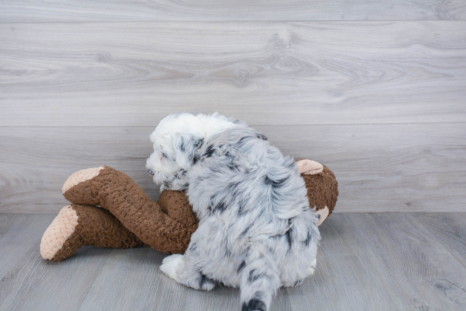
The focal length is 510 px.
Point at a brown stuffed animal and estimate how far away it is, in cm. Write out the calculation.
Position in the image: (145, 214)
Endpoints: (47, 228), (337, 190)
Span in pixels = √((337 - 47)² + (228 - 190)²) = 292 px
Real span ≈ 44.0 cm
Depth = focal length × real span / span in pixels = 510 × 44.0 / 292 = 76.8 cm
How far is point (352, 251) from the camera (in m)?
0.799
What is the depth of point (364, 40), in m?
0.844
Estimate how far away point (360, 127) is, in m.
0.877
